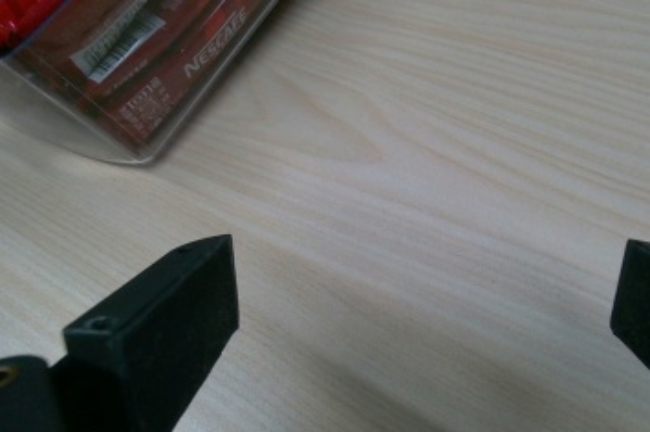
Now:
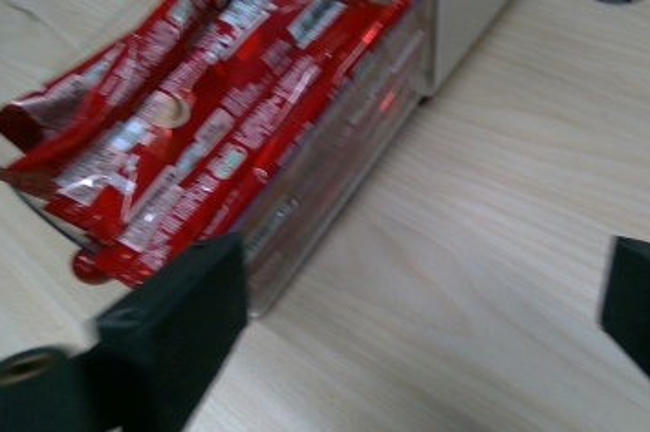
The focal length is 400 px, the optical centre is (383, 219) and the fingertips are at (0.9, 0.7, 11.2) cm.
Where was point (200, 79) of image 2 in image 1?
out of view
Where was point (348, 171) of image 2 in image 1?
[236, 5]
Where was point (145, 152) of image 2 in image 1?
out of view
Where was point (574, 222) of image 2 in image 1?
[489, 58]
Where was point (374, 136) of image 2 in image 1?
out of view
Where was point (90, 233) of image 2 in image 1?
out of view
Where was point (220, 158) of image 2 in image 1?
out of view
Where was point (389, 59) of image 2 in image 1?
out of view
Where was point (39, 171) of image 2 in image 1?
out of view
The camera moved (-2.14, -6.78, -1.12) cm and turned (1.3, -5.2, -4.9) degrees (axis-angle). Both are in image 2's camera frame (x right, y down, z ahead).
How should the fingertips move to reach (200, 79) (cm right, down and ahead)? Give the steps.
Same point in image 1: out of view, so can't triangulate
Depth by eye ≈ 14.9 cm
Right of the camera = (x - centre x) × depth / focal length = (200 - 383) × 14.9 / 400 = -6.8 cm
Down from the camera = (y - centre y) × depth / focal length = (79 - 219) × 14.9 / 400 = -5.2 cm
From the fingertips = (right, down, depth) - fingertips = (-6.8, -5.2, 14.9) - (0.9, 0.7, 11.2) = (-7.7, -5.9, 3.7) cm
Between the fingers? no
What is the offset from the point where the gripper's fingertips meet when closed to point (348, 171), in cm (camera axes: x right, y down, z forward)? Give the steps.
Same point in image 1: (236, 5)
Lens distortion: small
Without the rotation = (236, 5) rotated by (-1.3, 5.2, 4.9) degrees = (295, 12)
Disparity in y = 12 - 171 = -159 px
Pixels from centre = 12 - 219 = -207 px
Depth = (focal length × move down - pixels from centre × move ahead) / disparity = (400 × (-6.78) - (-207) × (-1.12)) / (-159) = (-2712 - 231.84) / (-159) = -2943.84 / (-159) = 18.5 cm
Right of the camera = (x - centre x) × depth / focal length = (348 - 383) × 18.5 / 400 = -1.6 cm
Down from the camera = (y - centre y) × depth / focal length = (171 - 219) × 18.5 / 400 = -2.2 cm
From the fingertips = (right, down, depth) - fingertips = (-1.6, -2.2, 18.5) - (0.9, 0.7, 11.2) = (-2.5, -2.9, 7.3) cm
Between the fingers? no
